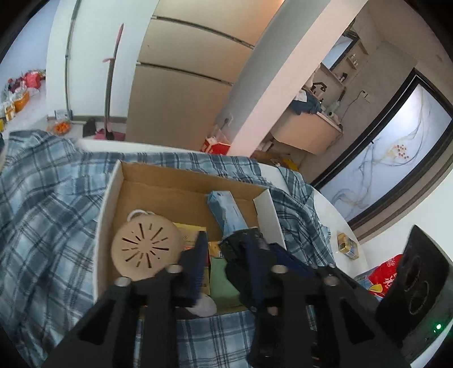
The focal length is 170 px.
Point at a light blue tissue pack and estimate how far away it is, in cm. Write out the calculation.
Pixel: (224, 209)
Edge pixels: (214, 216), (237, 206)
Size in pixels = sqrt((237 - 214)**2 + (216 - 206)**2) = 25 px
Physical size ~ 3.6 cm
Distance from the camera = focal length * physical size / size in pixels = 170 * 3.6 / 25 = 24.5 cm
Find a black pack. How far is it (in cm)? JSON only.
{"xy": [241, 255], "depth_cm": 11.4}
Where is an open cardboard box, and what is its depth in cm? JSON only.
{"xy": [181, 181], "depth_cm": 24.6}
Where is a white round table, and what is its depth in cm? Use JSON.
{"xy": [337, 218], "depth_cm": 45.7}
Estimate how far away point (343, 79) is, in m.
1.290
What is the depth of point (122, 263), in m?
0.139
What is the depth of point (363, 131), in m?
1.339
